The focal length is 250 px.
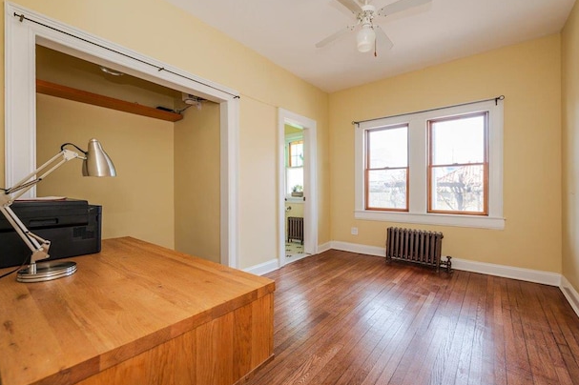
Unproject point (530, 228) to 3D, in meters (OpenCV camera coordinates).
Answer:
(3.00, 0.44, 3.14)

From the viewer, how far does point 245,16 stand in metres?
2.68

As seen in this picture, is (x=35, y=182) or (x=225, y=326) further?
(x=35, y=182)

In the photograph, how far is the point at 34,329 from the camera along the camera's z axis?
0.76m

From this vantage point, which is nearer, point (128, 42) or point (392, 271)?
point (128, 42)

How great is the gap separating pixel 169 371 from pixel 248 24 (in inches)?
125

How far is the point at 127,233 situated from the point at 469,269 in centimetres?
472

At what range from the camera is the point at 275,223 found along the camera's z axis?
3702mm

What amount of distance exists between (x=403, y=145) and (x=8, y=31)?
14.7ft

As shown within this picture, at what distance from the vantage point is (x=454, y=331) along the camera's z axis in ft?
6.87

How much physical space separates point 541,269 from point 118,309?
4301 millimetres

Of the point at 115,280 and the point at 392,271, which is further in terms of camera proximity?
the point at 392,271

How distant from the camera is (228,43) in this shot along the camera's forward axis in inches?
120

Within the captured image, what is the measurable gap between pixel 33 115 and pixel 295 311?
2567 millimetres

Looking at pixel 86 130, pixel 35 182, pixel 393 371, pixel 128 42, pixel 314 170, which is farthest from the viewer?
pixel 314 170

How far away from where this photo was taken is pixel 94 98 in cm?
282

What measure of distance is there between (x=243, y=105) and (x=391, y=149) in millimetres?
2568

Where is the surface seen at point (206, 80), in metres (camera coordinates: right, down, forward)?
(-0.92, -1.25, 2.80)

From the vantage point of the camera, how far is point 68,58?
289 centimetres

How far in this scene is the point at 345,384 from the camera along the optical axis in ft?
5.04

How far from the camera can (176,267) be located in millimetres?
1386

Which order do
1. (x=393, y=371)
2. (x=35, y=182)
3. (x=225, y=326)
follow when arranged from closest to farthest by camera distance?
(x=225, y=326) → (x=35, y=182) → (x=393, y=371)

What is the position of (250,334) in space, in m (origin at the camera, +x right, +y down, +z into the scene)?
(-0.16, 0.57, 1.02)
